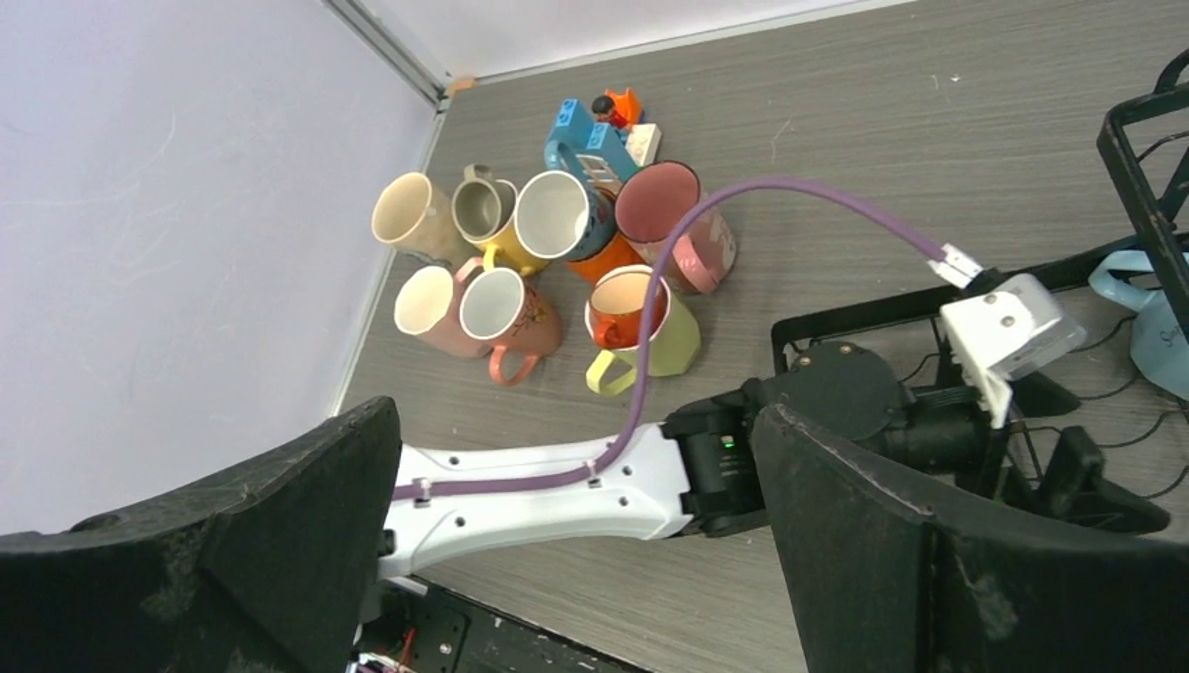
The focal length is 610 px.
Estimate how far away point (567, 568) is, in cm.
60.0
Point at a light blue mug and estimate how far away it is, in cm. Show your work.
Pixel: (1157, 337)
Edge pixels: (1110, 255), (1181, 395)
Size in the image = √((1181 − 1110)² + (395 − 255)²) = 157 px
Actual size ≈ 10.1 cm
Distance from the camera = focal length × actual size / size in the image = 610 × 10.1 / 157 = 39.2 cm
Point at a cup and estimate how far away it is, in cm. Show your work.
Pixel: (509, 318)
Edge pixels: (470, 285), (538, 360)
Size in the image = √((538 − 470)² + (360 − 285)²) = 101 px
Actual size ≈ 11.3 cm
Distance from the camera = focal length × actual size / size in the image = 610 × 11.3 / 101 = 68.2 cm
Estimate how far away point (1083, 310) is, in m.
0.46
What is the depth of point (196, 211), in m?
0.75
